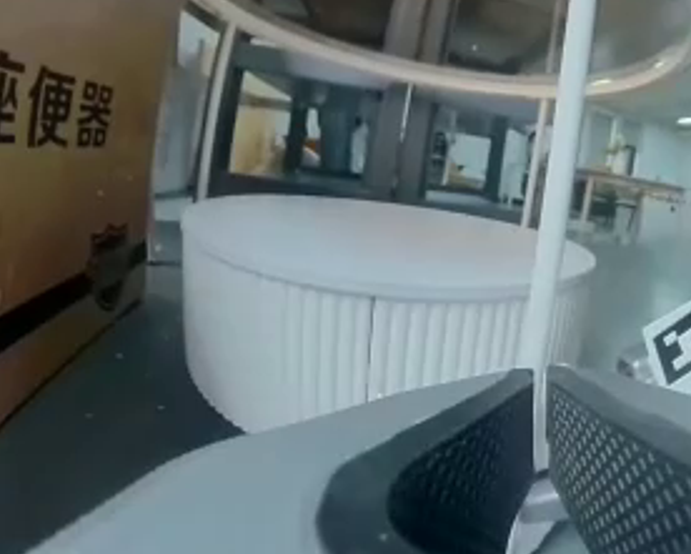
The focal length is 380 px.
The leg at (x=572, y=119) and pixel (x=266, y=374): which of them is farther from the lens?

Looks like pixel (x=266, y=374).

Pick the nearer of pixel (x=306, y=58) and pixel (x=434, y=259).

Pretty sure it's pixel (x=434, y=259).

Given pixel (x=364, y=63) and pixel (x=406, y=432), return the one farther from the camera.

Pixel (x=364, y=63) is more distant.

Is it pixel (x=306, y=224) or pixel (x=194, y=33) that's farther from the camera?

The farther one is pixel (x=194, y=33).

